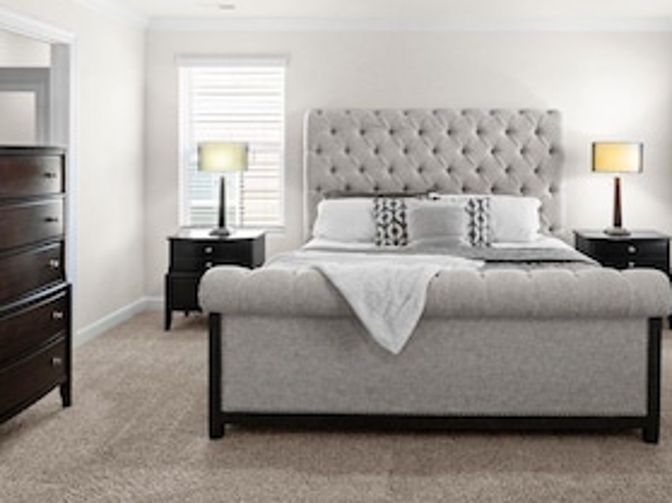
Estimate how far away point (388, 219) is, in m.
5.879
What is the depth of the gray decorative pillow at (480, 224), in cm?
594.9
